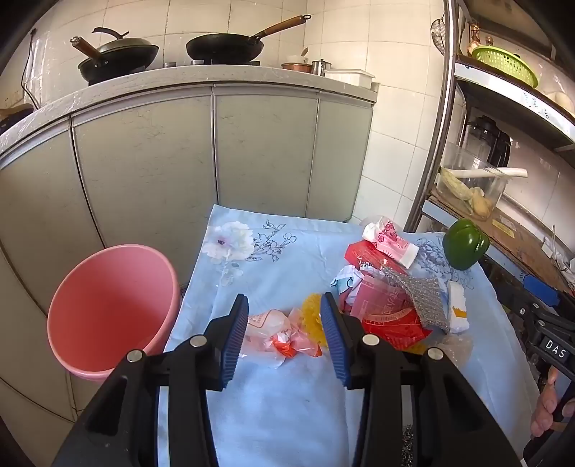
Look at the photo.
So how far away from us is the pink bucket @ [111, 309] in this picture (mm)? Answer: around 302 mm
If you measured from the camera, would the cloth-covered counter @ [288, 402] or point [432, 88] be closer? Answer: the cloth-covered counter @ [288, 402]
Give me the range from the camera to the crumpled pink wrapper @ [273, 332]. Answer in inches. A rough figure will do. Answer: around 7 in
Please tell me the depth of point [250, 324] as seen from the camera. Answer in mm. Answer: around 185 mm
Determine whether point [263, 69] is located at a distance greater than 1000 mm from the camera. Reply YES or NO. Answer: NO
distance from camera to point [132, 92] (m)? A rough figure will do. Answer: around 0.34 m
